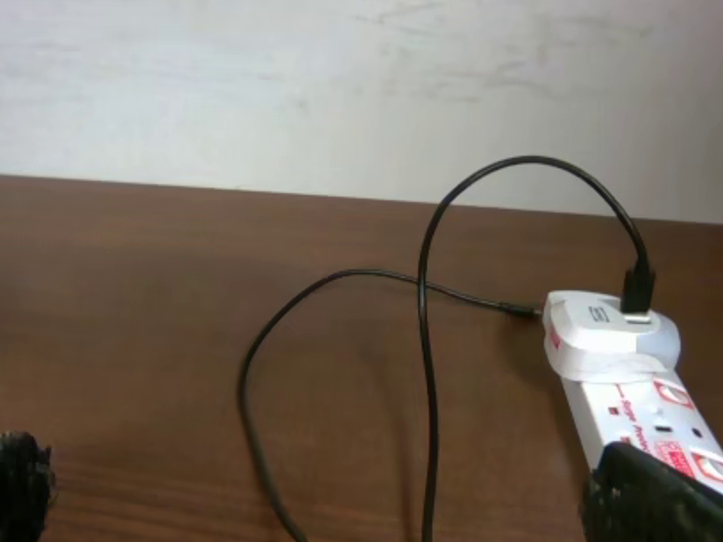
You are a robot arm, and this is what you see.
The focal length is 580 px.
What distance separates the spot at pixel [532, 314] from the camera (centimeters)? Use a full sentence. Measured from the camera, the spot at pixel [532, 314] is 45.0 centimetres away.
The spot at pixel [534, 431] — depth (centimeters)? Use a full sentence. From where the picture was taken, the spot at pixel [534, 431] is about 34.7 centimetres away.
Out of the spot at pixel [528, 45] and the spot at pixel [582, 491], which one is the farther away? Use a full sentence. Given the spot at pixel [528, 45] and the spot at pixel [582, 491], the farther one from the lens is the spot at pixel [528, 45].
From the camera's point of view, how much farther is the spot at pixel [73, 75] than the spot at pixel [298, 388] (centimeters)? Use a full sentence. How much farther the spot at pixel [73, 75] is than the spot at pixel [298, 388] from the camera: 20.8 centimetres.
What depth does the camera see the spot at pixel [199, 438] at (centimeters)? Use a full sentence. From where the picture was taken, the spot at pixel [199, 438] is about 32.4 centimetres away.
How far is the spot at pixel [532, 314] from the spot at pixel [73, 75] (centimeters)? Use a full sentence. The vector from the spot at pixel [532, 314] to the spot at pixel [73, 75] has a length of 50.6 centimetres.
